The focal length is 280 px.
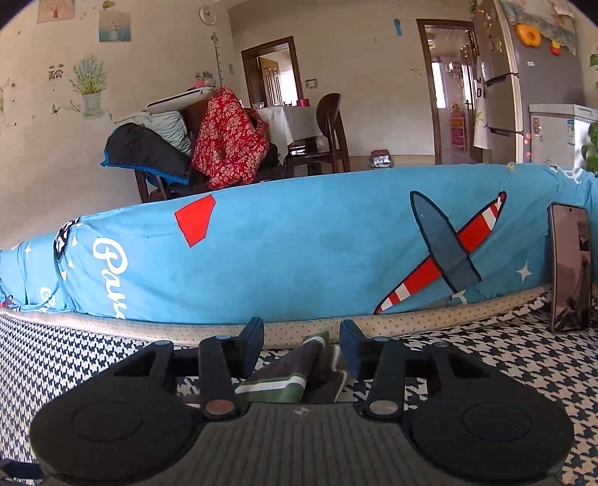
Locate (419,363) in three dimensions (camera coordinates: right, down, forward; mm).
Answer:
(38, 33, 78)

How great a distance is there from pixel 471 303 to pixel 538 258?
11.3cm

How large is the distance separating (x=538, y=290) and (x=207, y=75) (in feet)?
9.383

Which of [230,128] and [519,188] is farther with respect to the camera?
[230,128]

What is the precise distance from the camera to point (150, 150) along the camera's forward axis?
1.235 meters

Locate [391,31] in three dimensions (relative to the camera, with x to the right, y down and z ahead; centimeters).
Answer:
(116.1, -291.4, 251.6)

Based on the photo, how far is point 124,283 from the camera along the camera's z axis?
1.207ft

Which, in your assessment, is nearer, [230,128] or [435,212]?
[435,212]

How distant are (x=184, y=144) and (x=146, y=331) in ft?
4.088

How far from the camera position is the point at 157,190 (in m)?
1.527

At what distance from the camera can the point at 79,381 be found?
273mm

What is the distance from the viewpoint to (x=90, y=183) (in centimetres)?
126.9

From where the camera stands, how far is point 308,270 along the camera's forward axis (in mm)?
316

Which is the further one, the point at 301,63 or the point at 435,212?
the point at 301,63

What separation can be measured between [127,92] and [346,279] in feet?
6.723

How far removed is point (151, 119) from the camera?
1184 millimetres

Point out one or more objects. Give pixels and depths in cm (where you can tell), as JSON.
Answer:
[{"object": "phone", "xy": [570, 269]}, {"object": "long blue bolster", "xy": [299, 254], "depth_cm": 31.4}]

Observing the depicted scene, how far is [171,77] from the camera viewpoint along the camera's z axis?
174.3 cm
